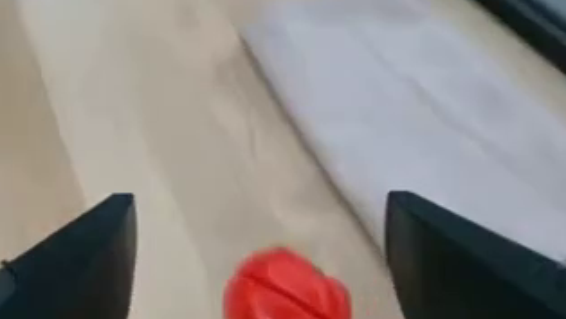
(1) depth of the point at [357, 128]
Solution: around 34.0 cm
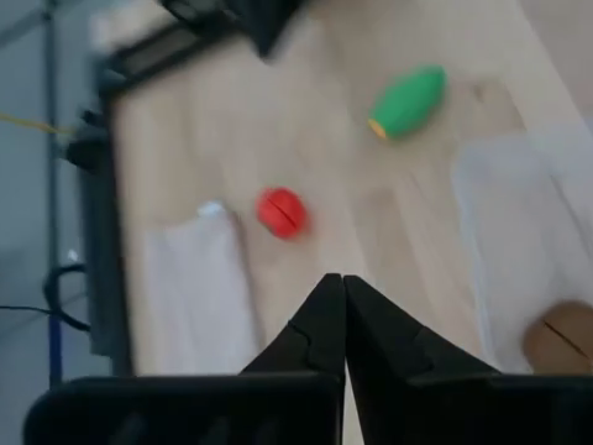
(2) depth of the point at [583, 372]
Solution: around 28.6 cm
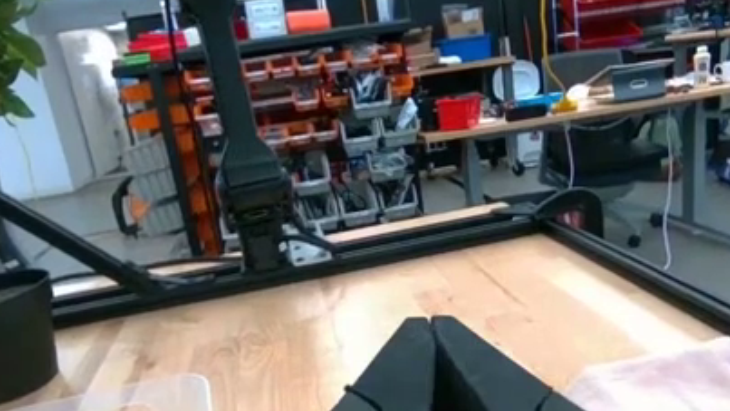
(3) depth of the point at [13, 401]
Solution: around 52.3 cm
